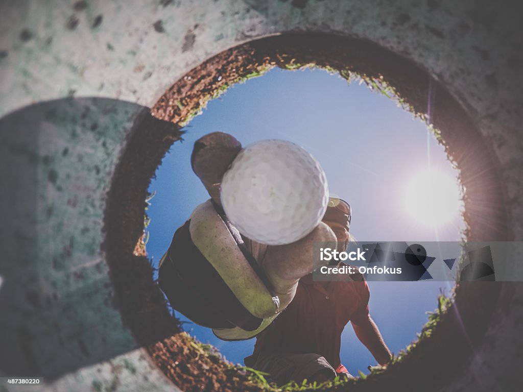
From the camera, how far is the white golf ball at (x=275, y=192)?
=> About 5.1 inches.
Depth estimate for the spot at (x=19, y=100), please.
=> About 4.6 inches.
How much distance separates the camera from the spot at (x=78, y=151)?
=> About 5.3 inches.
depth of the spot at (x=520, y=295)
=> About 6.0 inches.
